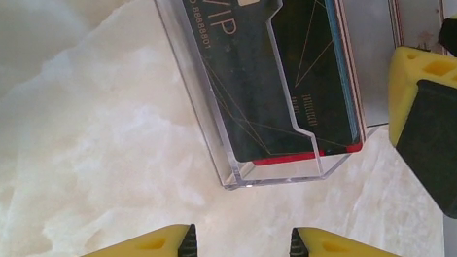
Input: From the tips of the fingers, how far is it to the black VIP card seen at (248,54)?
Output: approximately 3.2 inches
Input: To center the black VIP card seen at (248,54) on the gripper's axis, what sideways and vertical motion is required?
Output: right: 0.1 inches, then up: 0.9 inches
